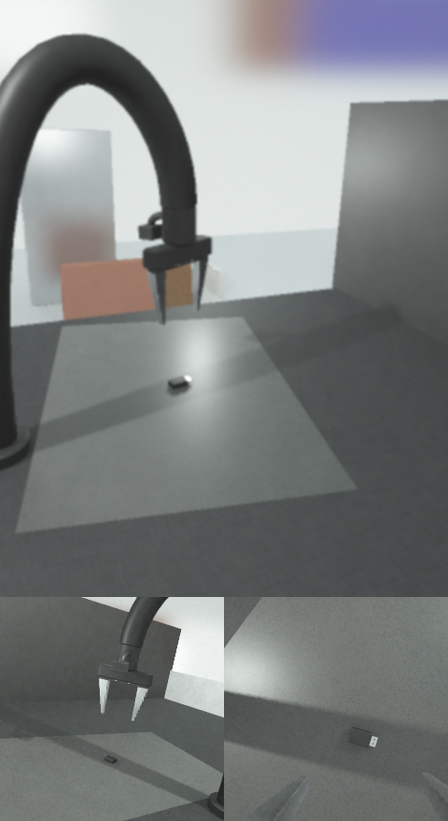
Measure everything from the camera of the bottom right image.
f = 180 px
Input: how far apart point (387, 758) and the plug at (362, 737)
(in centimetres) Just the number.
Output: 5.0
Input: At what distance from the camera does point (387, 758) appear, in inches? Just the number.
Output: 9.6
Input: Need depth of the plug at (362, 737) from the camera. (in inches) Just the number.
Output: 9.3
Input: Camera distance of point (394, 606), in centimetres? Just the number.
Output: 22.7
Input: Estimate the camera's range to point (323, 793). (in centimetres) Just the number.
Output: 26.3
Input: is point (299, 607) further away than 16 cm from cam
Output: yes
